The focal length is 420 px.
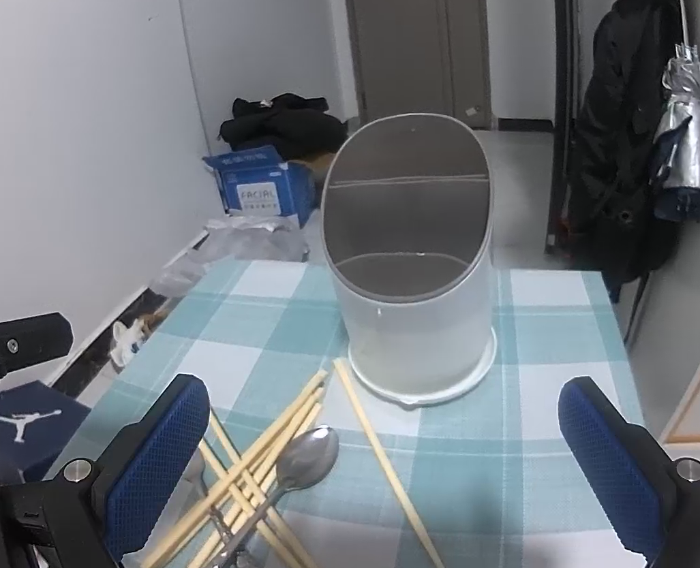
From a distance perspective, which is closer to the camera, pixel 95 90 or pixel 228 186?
pixel 95 90

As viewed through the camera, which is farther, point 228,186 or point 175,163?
point 228,186

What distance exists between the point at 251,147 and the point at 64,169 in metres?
0.641

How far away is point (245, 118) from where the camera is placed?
4.218 ft

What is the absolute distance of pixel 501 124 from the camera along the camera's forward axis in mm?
2309

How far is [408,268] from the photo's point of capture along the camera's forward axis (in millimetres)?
252

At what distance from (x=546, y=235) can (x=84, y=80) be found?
4.504ft

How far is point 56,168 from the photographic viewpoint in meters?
0.820

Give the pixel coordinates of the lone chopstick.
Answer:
(387,455)

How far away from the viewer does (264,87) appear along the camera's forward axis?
1.653m

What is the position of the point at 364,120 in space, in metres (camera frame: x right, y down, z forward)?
(0.081, -1.064, 2.592)

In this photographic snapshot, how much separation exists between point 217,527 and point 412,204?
24.8 cm

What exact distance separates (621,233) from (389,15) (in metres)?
2.288

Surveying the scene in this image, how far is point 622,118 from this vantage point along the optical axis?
426mm

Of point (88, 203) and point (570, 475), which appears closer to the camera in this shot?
point (570, 475)

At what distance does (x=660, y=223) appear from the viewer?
44.6 cm

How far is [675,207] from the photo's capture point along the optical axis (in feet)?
1.295

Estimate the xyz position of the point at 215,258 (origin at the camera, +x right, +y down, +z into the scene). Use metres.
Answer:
(-0.376, -0.067, 1.127)
